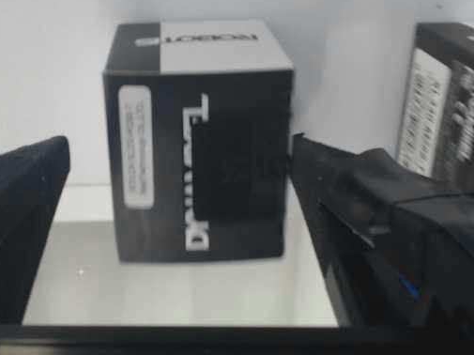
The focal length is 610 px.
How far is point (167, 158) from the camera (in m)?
0.16
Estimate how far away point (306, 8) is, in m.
0.20
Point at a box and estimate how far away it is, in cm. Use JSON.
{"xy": [197, 91], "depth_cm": 15.2}
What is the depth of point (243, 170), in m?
0.16
